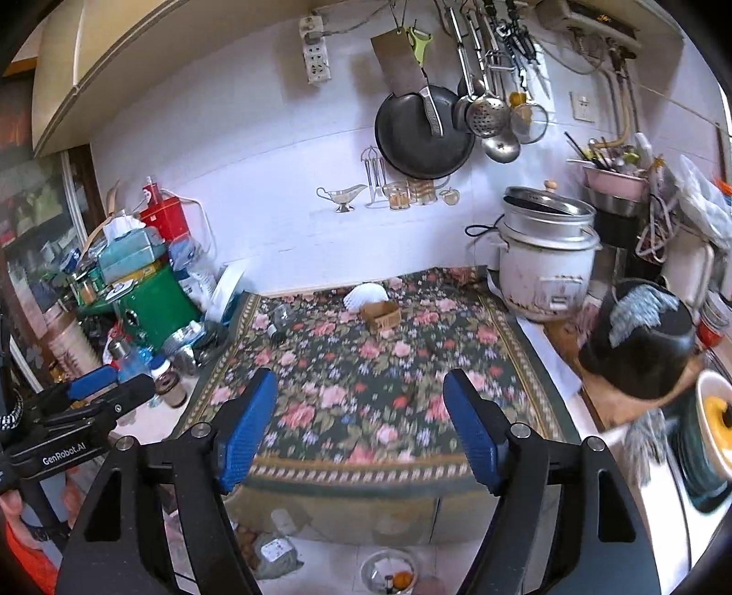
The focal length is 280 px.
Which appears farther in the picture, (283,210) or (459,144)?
(283,210)

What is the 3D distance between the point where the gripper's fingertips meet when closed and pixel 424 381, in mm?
409

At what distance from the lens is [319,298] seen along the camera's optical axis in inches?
33.11

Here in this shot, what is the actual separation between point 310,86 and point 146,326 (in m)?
0.75

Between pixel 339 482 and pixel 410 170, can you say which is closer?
pixel 339 482

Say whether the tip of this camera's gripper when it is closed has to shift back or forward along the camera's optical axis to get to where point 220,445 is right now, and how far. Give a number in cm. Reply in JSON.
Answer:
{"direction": "back", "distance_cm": 6.0}

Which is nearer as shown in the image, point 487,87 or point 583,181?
point 487,87

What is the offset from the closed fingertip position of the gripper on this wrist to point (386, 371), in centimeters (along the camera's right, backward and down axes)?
(5.4, -41.7, 10.1)

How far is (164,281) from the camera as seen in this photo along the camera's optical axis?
2.124 ft

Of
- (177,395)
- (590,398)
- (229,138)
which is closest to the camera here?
(590,398)

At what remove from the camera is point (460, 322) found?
631mm

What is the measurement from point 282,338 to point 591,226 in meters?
0.77

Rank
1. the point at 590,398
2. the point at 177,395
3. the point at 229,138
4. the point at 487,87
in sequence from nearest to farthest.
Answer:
the point at 590,398 < the point at 487,87 < the point at 177,395 < the point at 229,138

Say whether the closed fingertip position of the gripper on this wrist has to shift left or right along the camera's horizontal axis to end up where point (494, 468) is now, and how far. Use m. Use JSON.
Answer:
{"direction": "right", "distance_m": 0.037}

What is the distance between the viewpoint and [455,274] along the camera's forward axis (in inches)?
28.77

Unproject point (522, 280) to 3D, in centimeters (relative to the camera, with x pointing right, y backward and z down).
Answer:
(36.0, -53.9, -4.8)

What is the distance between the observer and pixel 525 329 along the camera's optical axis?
557 mm

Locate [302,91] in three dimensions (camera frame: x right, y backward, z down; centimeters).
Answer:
(-14.2, -55.5, -53.2)

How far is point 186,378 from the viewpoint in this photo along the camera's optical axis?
611 mm

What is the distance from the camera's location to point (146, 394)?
14.2 cm

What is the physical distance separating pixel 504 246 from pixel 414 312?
0.28 meters

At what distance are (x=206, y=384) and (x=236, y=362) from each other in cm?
10.1

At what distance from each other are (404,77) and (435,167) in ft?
0.75

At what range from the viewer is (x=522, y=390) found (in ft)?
1.39

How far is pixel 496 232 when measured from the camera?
2.307ft

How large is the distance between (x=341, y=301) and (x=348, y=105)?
1.786 ft

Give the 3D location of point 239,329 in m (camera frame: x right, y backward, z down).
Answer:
(-0.321, -0.707, 0.073)
